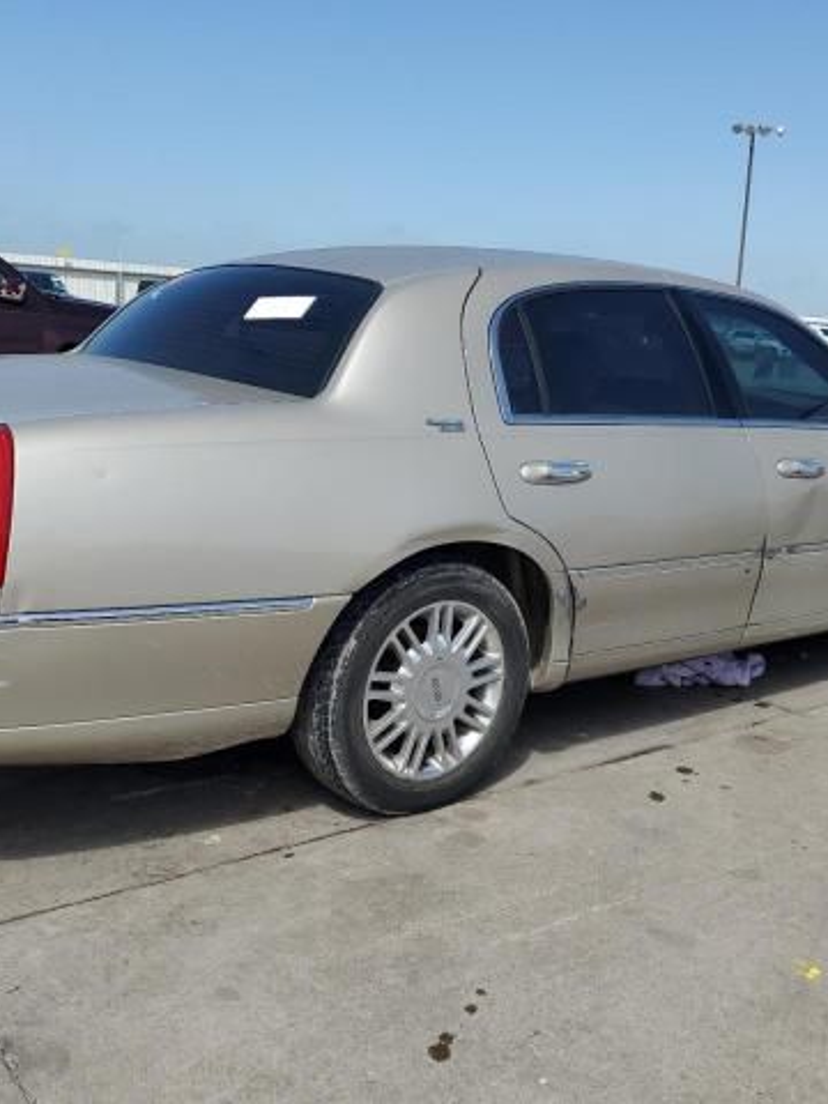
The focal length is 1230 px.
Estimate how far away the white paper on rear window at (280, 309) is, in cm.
353.7
